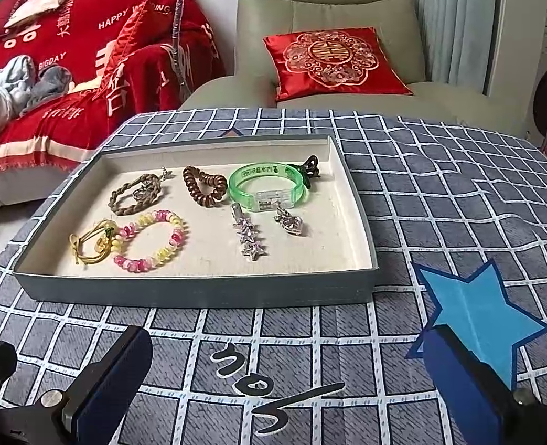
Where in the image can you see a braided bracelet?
(135, 193)

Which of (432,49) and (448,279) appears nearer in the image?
(448,279)

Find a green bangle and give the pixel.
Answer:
(268, 186)

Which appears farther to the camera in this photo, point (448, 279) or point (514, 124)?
point (514, 124)

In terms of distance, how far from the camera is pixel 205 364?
18.7 centimetres

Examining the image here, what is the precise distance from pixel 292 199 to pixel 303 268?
0.081m

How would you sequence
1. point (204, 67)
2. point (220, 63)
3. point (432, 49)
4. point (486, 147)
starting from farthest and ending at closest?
point (220, 63), point (204, 67), point (432, 49), point (486, 147)

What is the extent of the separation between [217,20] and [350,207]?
162.8 cm

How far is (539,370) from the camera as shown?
15.6 centimetres

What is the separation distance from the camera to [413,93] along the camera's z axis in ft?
2.908

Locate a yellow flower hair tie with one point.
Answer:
(95, 240)

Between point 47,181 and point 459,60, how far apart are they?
1.687 metres

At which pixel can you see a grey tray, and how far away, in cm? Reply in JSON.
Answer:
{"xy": [200, 291], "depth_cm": 20.7}

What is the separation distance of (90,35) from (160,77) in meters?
0.869

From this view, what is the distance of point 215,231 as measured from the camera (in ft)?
0.930

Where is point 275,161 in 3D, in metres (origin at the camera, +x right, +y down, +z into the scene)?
(0.002, -0.072, 0.379)

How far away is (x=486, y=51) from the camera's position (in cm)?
91.3

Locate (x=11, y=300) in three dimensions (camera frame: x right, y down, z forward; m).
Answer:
(-0.252, 0.070, 0.227)

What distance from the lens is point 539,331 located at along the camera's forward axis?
0.590 ft

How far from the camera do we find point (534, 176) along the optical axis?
364mm

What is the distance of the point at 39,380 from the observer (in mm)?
168

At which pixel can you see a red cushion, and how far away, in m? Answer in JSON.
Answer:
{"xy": [331, 63], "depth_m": 0.912}

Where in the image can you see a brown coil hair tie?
(205, 184)
